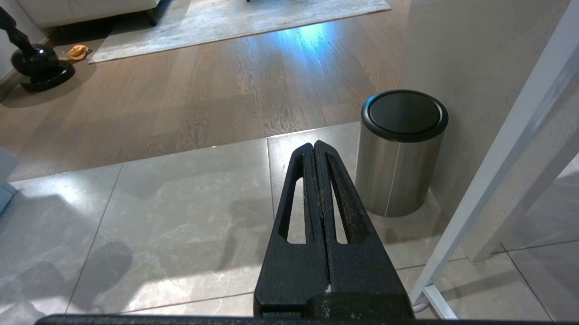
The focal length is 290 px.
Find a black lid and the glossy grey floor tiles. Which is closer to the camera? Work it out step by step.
Black lid: pixel (405, 114), depth ≈ 70.0 cm
Glossy grey floor tiles: pixel (180, 212), depth ≈ 94.6 cm
Depths: 70.0 < 94.6
Closer: black lid
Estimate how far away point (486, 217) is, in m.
0.64
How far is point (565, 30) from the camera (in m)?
0.22
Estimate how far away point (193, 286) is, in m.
0.78
